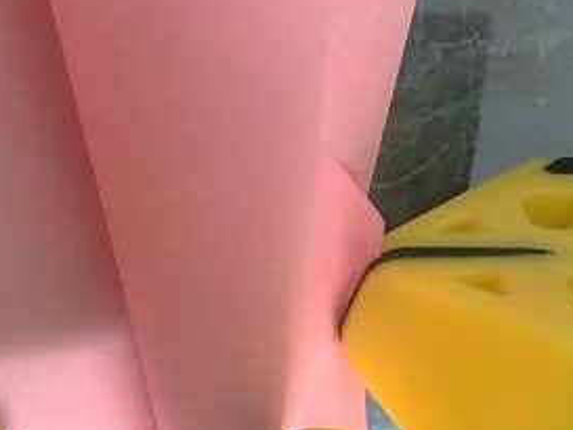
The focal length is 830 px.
Q1. I need to know which of the spot at (393, 217) and the spot at (240, 156) is farther from the camera.
A1. The spot at (393, 217).

Q2. What is the distance between the camera and the paper at (168, 74)?
A2. ~0.082 metres.

Q3. Say the depth of the spot at (108, 271).
A3. ~0.092 metres.

Q4. The spot at (108, 271) is how far from the paper at (168, 74)?
A4. ~0.024 metres.

